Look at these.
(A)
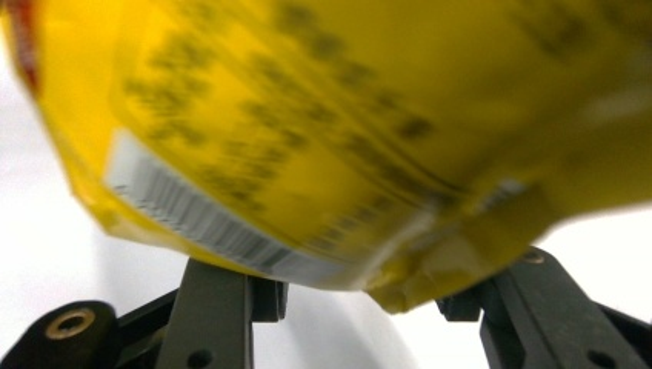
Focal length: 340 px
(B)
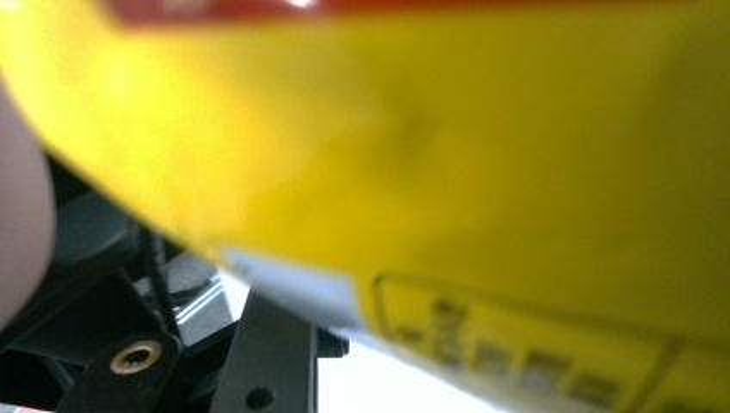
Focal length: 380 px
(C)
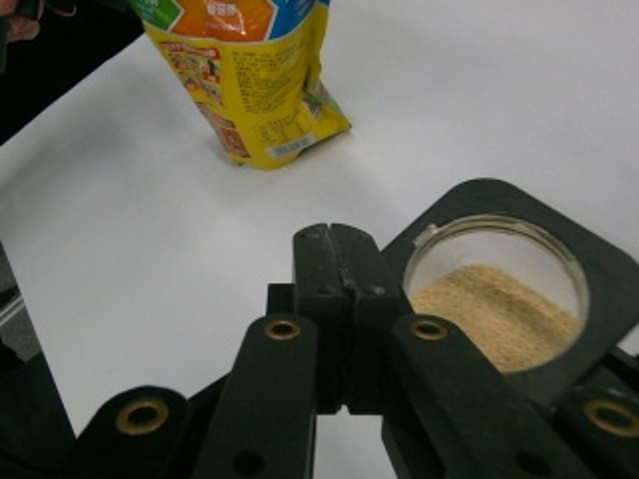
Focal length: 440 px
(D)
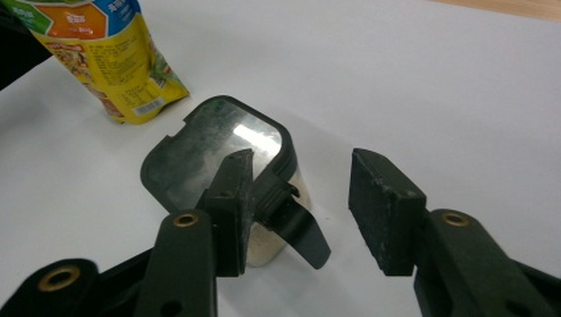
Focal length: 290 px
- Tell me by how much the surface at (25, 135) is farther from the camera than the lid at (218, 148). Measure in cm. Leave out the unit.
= 19.8
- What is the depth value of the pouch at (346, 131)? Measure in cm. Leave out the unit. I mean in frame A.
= 3.9
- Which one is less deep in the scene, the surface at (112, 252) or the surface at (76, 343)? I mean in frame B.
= surface at (112, 252)
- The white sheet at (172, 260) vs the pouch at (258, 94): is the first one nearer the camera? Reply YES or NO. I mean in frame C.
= NO
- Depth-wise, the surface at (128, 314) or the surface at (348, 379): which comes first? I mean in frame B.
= surface at (348, 379)
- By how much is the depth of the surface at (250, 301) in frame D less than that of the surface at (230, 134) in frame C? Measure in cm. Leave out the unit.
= 9.3
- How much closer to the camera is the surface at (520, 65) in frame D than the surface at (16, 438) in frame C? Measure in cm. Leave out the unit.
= 6.3
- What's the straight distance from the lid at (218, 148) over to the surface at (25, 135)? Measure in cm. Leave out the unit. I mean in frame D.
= 34.9
